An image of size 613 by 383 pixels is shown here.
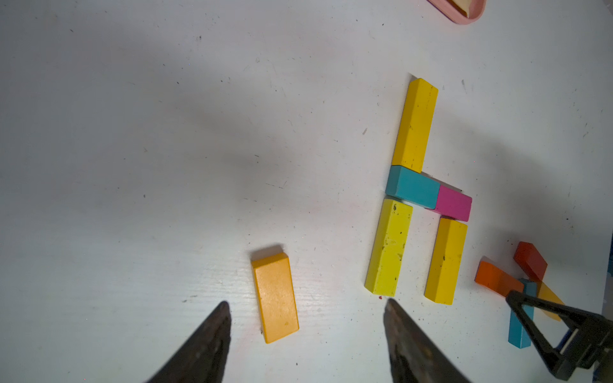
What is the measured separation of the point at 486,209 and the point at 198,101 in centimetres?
36.1

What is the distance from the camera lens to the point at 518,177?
317mm

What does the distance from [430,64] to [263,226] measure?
25.1 centimetres

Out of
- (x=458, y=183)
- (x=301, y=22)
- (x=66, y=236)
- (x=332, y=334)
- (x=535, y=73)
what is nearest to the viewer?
(x=66, y=236)

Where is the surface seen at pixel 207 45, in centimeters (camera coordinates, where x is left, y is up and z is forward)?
(7.3, 10.0, 16.0)

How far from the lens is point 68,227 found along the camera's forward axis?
0.439 ft

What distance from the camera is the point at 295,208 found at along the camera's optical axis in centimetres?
18.9

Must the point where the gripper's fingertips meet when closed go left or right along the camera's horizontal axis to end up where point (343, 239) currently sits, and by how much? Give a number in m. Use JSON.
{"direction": "right", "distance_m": 0.036}

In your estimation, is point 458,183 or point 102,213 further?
point 458,183

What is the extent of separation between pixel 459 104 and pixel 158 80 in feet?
1.04

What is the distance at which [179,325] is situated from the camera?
15.8 cm

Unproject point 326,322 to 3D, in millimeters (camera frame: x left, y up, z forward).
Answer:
(-20, -119, 203)

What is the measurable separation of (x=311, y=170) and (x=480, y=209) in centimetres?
24.9

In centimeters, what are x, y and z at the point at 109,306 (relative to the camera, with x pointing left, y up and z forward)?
(13.0, -7.4, 14.3)

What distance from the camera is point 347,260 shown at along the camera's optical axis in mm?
210

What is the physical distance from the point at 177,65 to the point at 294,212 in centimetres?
13.6

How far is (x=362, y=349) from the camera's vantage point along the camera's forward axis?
221mm

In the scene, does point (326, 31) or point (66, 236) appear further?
point (326, 31)

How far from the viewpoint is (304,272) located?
19.4cm

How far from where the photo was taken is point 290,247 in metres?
0.19

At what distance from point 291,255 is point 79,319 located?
0.14m

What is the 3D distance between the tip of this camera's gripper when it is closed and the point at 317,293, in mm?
112

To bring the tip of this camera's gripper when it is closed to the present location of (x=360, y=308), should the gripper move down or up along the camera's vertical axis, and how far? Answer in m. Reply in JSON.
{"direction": "down", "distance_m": 0.064}

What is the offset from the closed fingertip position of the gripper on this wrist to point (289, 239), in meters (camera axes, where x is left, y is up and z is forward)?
(0.014, 0.008, 0.093)

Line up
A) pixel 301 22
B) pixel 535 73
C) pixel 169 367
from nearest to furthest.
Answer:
pixel 169 367 < pixel 301 22 < pixel 535 73

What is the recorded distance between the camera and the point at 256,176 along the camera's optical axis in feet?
0.58

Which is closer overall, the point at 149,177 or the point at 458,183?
the point at 149,177
